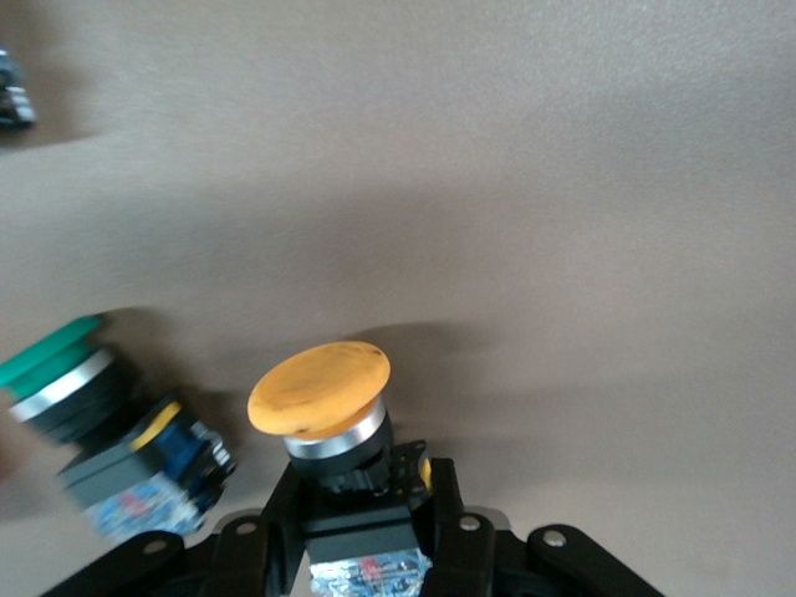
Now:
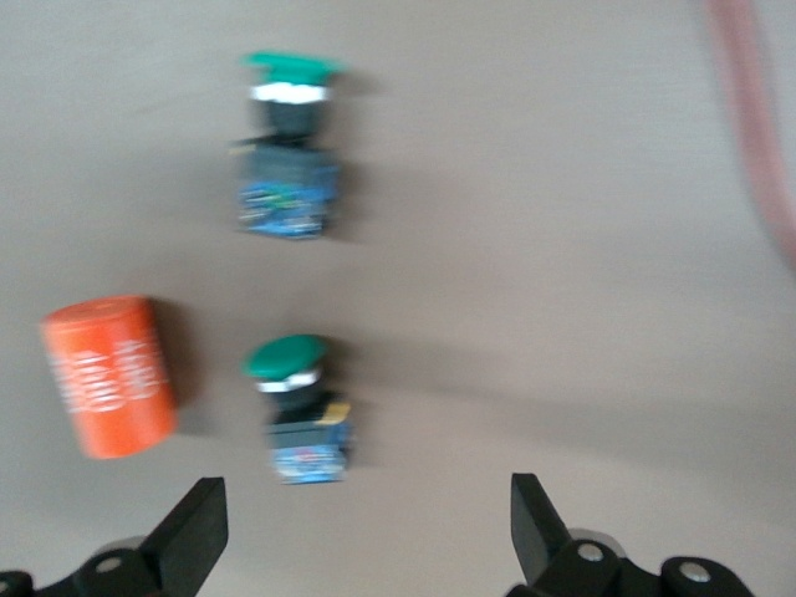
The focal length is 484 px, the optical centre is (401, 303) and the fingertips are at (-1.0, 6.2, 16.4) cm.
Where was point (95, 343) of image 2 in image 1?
out of view
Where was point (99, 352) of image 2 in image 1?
out of view
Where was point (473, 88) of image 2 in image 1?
out of view
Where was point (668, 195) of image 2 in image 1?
out of view
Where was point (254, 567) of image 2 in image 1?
out of view
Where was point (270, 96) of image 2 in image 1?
out of view
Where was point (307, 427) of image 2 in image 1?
[114, 458]
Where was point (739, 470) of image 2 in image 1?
out of view
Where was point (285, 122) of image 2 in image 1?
out of view
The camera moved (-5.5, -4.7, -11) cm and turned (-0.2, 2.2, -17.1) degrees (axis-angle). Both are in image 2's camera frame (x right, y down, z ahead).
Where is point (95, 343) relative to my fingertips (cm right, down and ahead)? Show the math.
Same point in image 1: out of view, so can't triangulate
Depth by eye ~ 24.6 cm
Right of the camera ~ -15.8 cm
Down from the camera ~ 2.1 cm
Offset = (right, down, depth) - fingertips = (-15.8, 2.1, 24.6) - (-1.0, 6.2, 16.4) = (-14.8, -4.1, 8.2) cm
If I closed now, would that point be between the fingertips? no
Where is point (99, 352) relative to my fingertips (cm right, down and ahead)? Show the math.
Same point in image 1: out of view, so can't triangulate
Depth by eye ~ 24.7 cm
Right of the camera ~ -15.6 cm
Down from the camera ~ 2.5 cm
Offset = (right, down, depth) - fingertips = (-15.6, 2.5, 24.7) - (-1.0, 6.2, 16.4) = (-14.6, -3.7, 8.3) cm
If I closed now, would that point be between the fingertips? no
